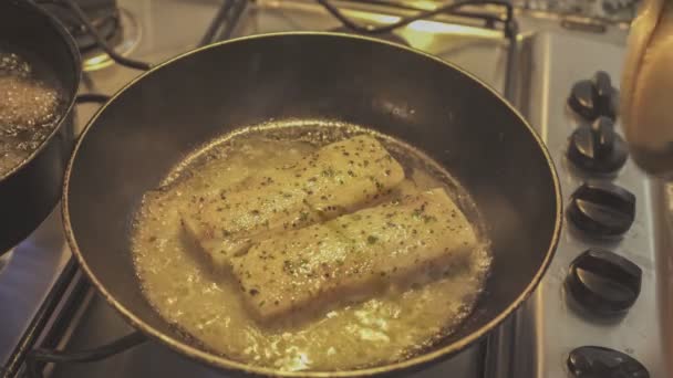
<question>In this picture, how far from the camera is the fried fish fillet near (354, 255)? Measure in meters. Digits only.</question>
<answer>0.51</answer>
